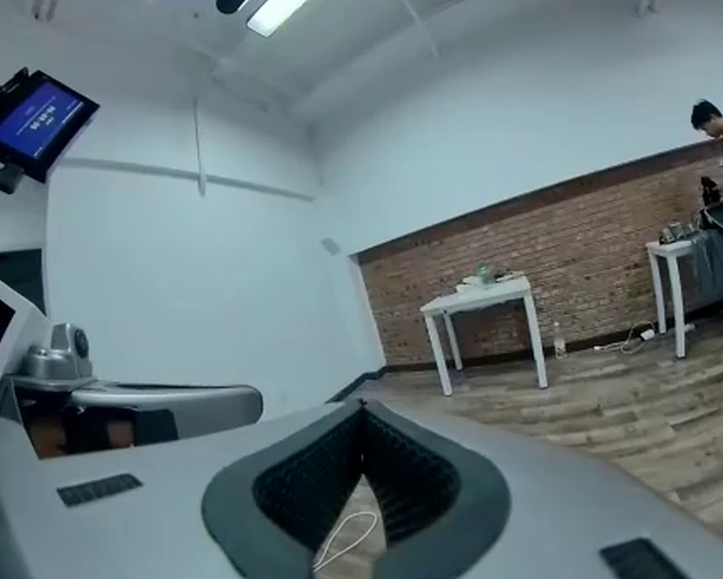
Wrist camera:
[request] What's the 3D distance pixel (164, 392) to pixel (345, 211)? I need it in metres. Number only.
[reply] 2.72
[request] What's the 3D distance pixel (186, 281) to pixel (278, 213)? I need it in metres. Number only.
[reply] 1.06
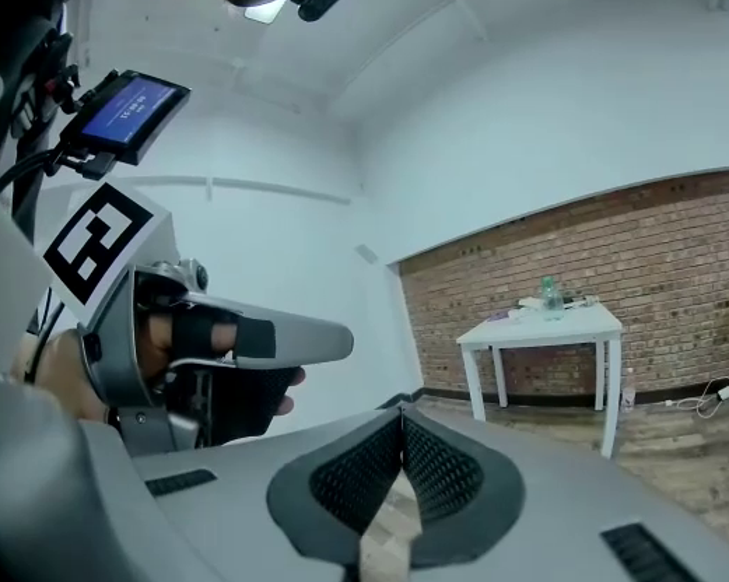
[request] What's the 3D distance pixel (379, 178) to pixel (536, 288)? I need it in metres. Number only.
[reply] 1.71
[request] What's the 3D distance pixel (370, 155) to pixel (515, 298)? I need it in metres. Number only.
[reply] 1.96
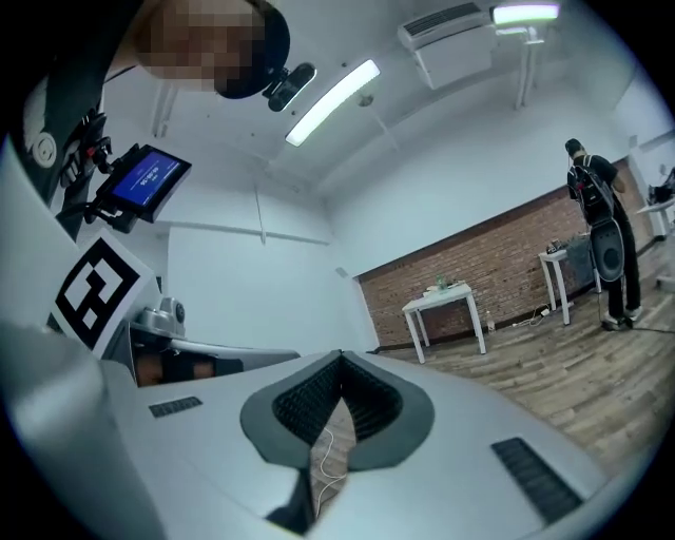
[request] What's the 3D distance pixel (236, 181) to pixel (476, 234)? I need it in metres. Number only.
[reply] 3.22
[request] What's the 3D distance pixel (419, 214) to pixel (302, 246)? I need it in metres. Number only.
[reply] 1.74
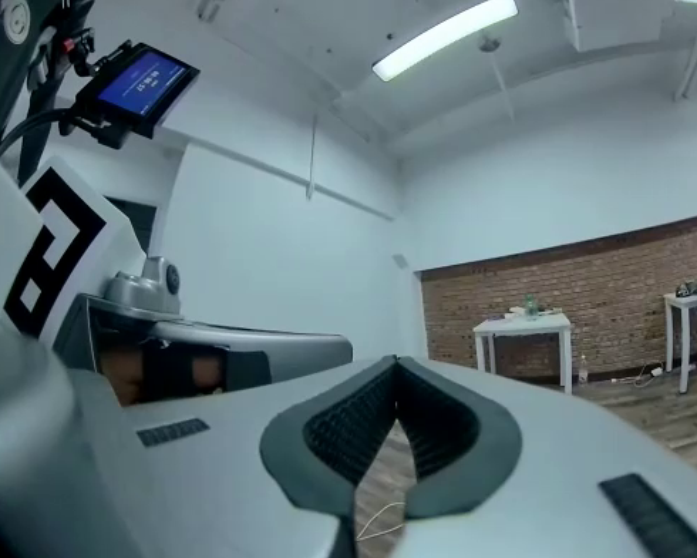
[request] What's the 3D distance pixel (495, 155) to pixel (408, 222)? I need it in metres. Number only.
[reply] 1.37
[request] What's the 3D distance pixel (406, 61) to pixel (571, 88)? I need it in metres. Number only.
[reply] 1.95
